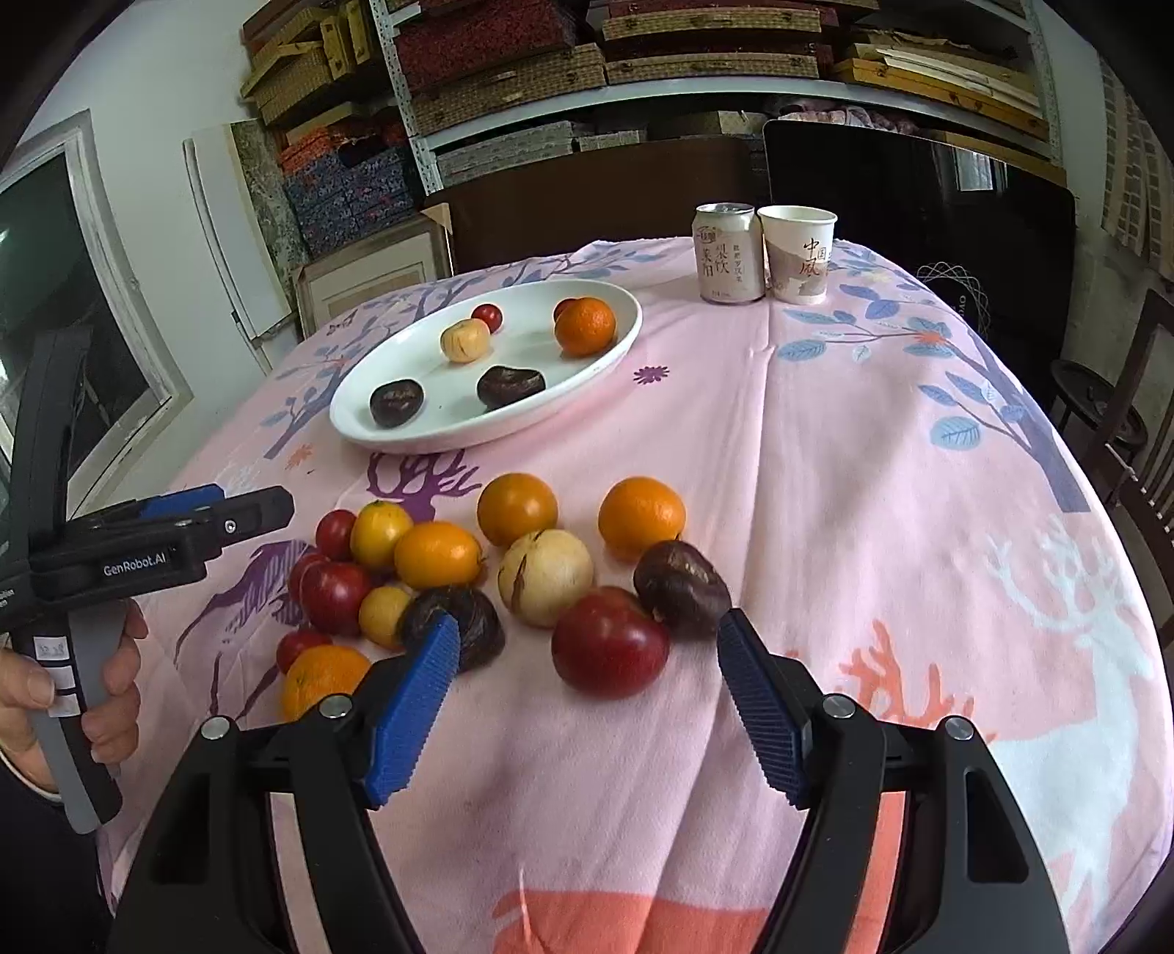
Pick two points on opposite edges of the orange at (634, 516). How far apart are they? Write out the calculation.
Real span ≈ 3.6 cm
Edges: (601, 535), (676, 494)
Apparent span = √((676 − 601)² + (535 − 494)²) = 85 px
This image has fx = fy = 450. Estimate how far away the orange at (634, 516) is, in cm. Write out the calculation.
Distance from the camera = focal length × real span ÷ apparent span = 450 × 3.6 ÷ 85 = 19.1 cm
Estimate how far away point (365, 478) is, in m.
0.29
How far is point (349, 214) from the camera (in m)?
1.14
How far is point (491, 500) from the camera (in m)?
0.20
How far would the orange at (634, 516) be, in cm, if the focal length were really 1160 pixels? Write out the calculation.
Distance from the camera = focal length × real span ÷ apparent span = 1160 × 3.6 ÷ 85 = 49.1 cm
